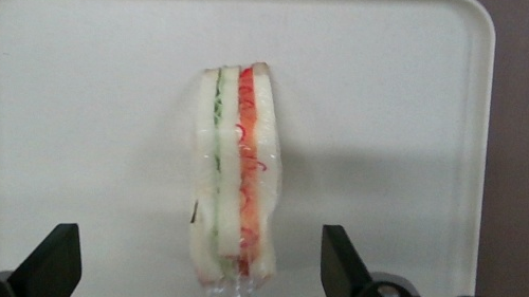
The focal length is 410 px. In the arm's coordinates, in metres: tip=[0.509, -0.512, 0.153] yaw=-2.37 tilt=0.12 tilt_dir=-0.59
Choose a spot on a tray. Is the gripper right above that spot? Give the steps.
Tray: pixel (64, 106)
Where the gripper would land: (214, 188)
Error right in the picture ~ -0.117 m
Error up in the picture ~ 0.042 m
Picture right, in the arm's axes = (cos(yaw), sin(yaw)) = (cos(-2.37), sin(-2.37)) = (-0.717, -0.697)
Picture up, in the arm's axes = (-sin(yaw), cos(yaw)) = (0.697, -0.717)
Move = error right * picture right + error up * picture up = -0.117 * (-0.717, -0.697) + 0.042 * (0.697, -0.717) = (0.113, 0.051) m
Goal = tip + move = (0.509, -0.512) + (0.113, 0.051) = (0.622, -0.461) m
Distance to move = sqrt(0.113**2 + 0.051**2) = 0.124 m
Lined up (within 0.02 m)? 0.124 >= 0.02, so no
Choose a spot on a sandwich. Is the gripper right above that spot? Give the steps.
Sandwich: pixel (236, 170)
Where the gripper would land: (214, 188)
Error right in the picture ~ 0.013 m
Error up in the picture ~ 0.009 m
Picture right, in the arm's axes = (cos(yaw), sin(yaw)) = (cos(-2.37), sin(-2.37)) = (-0.717, -0.697)
Picture up, in the arm's axes = (-sin(yaw), cos(yaw)) = (0.697, -0.717)
Move = error right * picture right + error up * picture up = 0.013 * (-0.717, -0.697) + 0.009 * (0.697, -0.717) = (-0.003, -0.016) m
Goal = tip + move = (0.509, -0.512) + (-0.003, -0.016) = (0.506, -0.528) m
Distance to move = sqrt((-0.003)**2 + (-0.016)**2) = 0.016 m
Lined up (within 0.02 m)? 0.016 < 0.02, so yes
